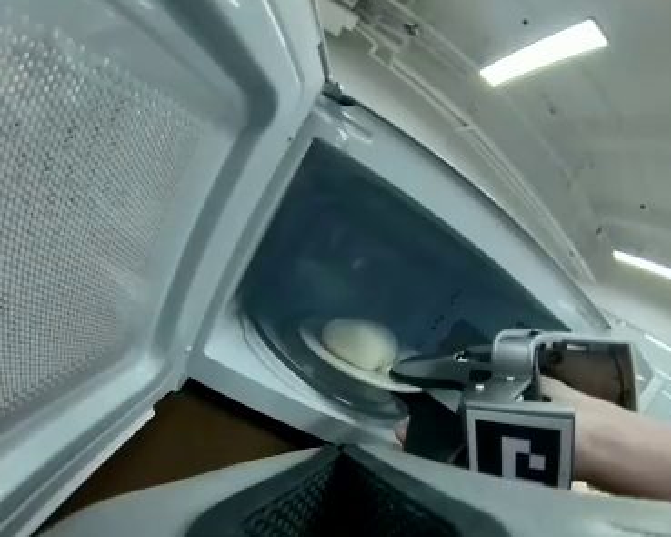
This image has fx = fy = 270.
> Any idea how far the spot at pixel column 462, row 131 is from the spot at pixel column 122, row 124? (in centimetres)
390.5 cm
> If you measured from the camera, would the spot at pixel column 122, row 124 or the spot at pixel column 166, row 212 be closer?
The spot at pixel column 122, row 124
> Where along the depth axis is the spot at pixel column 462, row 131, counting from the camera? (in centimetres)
317.4 cm
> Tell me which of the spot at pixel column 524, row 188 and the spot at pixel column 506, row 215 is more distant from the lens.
The spot at pixel column 524, row 188
